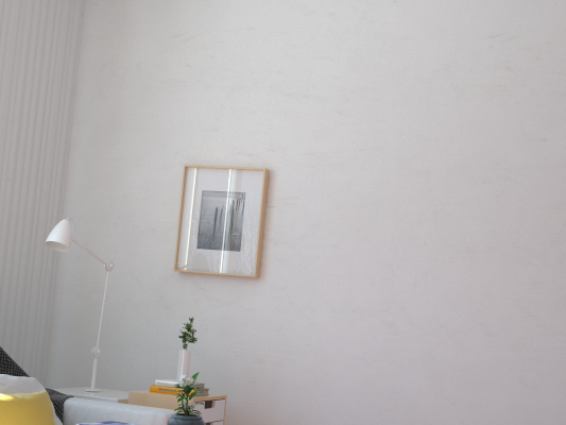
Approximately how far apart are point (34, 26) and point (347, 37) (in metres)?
1.46

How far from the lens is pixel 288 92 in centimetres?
462

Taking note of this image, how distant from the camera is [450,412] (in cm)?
412

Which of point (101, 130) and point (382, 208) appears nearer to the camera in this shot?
point (382, 208)

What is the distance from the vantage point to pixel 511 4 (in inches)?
169

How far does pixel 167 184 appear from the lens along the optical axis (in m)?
4.78

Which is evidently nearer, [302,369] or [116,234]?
[302,369]

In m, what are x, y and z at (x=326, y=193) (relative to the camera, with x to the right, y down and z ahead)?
(0.21, -0.09, 4.48)

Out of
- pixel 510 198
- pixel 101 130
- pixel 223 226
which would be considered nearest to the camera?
pixel 510 198

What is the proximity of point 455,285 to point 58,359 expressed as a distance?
6.77 ft

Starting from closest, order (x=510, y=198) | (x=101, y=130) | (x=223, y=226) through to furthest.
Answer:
(x=510, y=198)
(x=223, y=226)
(x=101, y=130)

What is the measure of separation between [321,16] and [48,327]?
2.07m

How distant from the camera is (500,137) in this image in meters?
4.23

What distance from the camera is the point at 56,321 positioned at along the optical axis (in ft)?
16.1

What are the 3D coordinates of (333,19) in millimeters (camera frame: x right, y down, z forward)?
(248, -919, 4593)

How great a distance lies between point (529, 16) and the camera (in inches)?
168

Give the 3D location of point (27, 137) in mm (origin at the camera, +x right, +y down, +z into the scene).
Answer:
(-1179, -340, 4528)

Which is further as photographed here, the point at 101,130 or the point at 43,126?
the point at 101,130

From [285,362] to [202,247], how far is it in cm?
70

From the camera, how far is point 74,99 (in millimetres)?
5036

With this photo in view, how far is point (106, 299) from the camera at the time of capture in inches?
189

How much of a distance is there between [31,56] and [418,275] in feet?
6.78

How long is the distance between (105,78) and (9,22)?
696 millimetres
